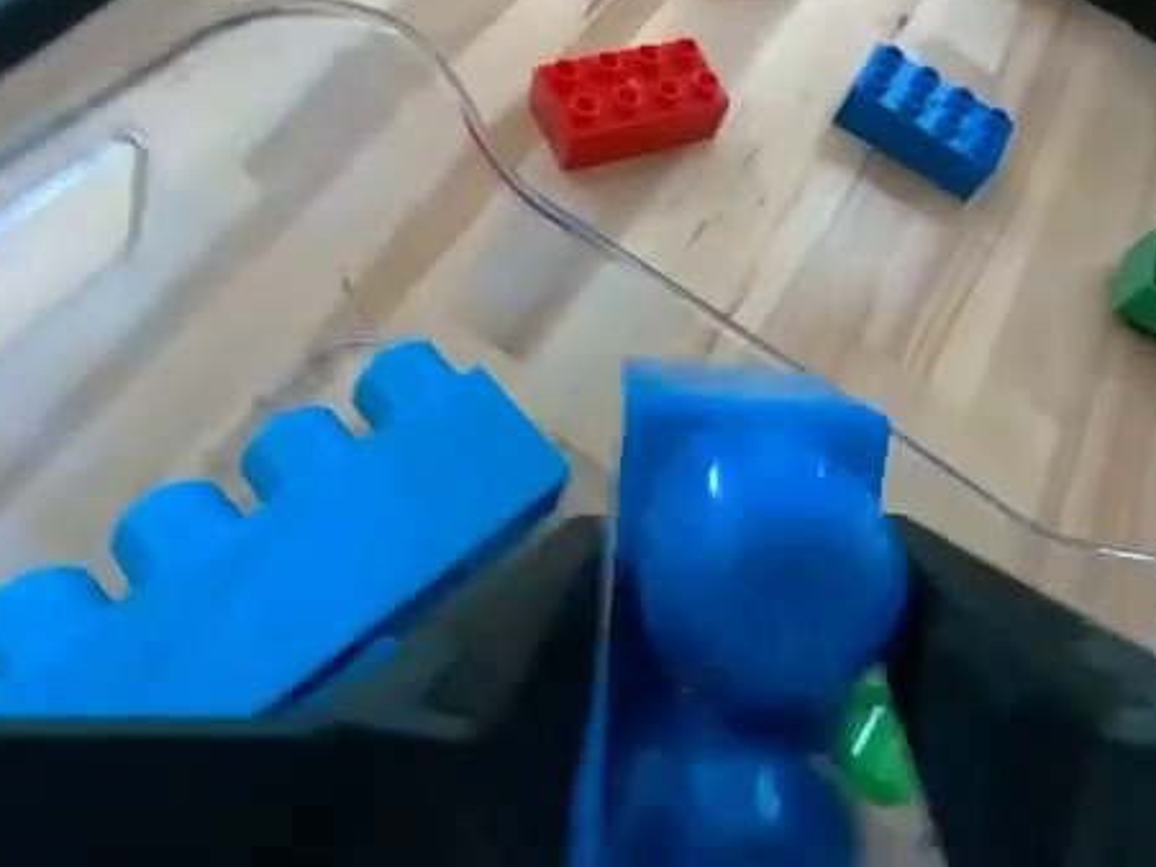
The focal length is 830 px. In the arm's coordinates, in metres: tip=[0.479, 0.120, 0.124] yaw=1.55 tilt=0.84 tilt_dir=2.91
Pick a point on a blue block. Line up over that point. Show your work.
Blue block: at (744, 560)
Going straight down, the gripper lands at: (743, 557)
Gap right in the image: about -0.008 m
Gap up in the image: about -0.008 m
Image right, in the arm's axes = (cos(yaw), sin(yaw)) = (cos(1.55), sin(1.55)) = (0.021, 1.000)
Image up, in the arm's axes = (-sin(yaw), cos(yaw)) = (-1.000, 0.021)
Move = gap right * image right + gap up * image up = -0.008 * (0.021, 1.000) + (-0.008) * (-1.000, 0.021) = (0.008, -0.008) m
New position = tip + move = (0.479, 0.120) + (0.008, -0.008) = (0.487, 0.112) m
Length of the move = sqrt(0.008^2 + (-0.008)^2) = 0.011 m
Lined up before the move (within 0.02 m)? 0.011 < 0.02, so yes
